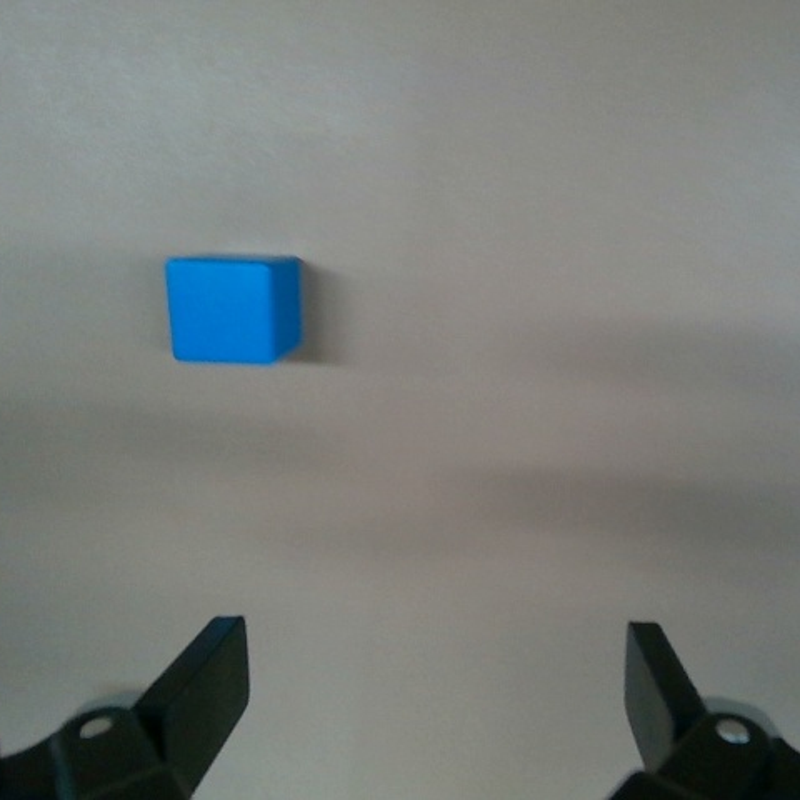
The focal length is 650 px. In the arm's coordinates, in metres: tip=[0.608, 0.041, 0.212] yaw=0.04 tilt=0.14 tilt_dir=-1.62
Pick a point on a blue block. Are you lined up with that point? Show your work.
Blue block: at (235, 304)
Spot straight below the gripper: (467, 413)
Offset right in the picture ≈ -0.105 m
Offset up in the picture ≈ 0.068 m
Picture right, in the arm's axes = (cos(yaw), sin(yaw)) = (cos(0.04), sin(0.04)) = (0.999, 0.040)
Picture up, in the arm's axes = (-sin(yaw), cos(yaw)) = (-0.040, 0.999)
Move = offset right * picture right + offset up * picture up = -0.105 * (0.999, 0.040) + 0.068 * (-0.040, 0.999) = (-0.108, 0.064) m
Target = tip + move = (0.608, 0.041) + (-0.108, 0.064) = (0.500, 0.105) m
Distance to move = sqrt((-0.108)^2 + 0.064^2) = 0.126 m
Lined up (within 0.02 m)? 0.126 >= 0.02, so no
